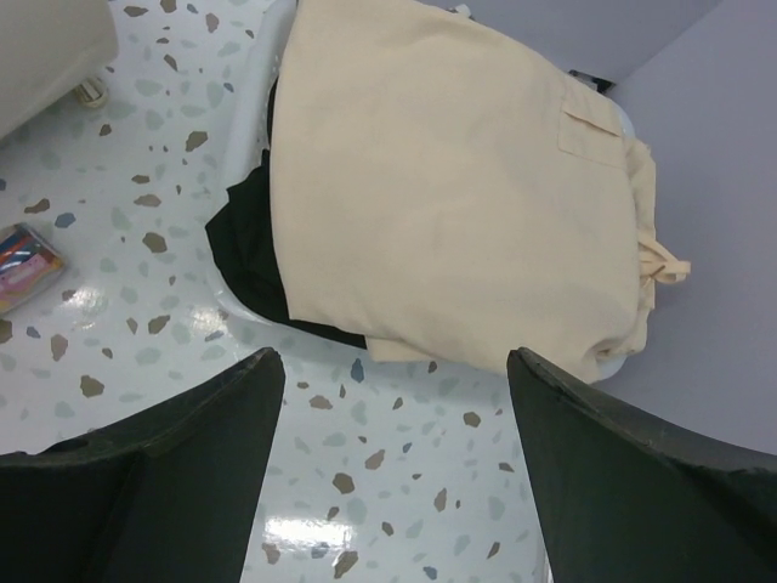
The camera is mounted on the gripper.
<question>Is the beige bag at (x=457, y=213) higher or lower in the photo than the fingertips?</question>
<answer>Higher.</answer>
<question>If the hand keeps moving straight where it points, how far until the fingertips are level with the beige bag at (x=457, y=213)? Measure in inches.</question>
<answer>6.4 in.</answer>
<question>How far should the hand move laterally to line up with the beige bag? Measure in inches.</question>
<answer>1.6 in to the right.</answer>
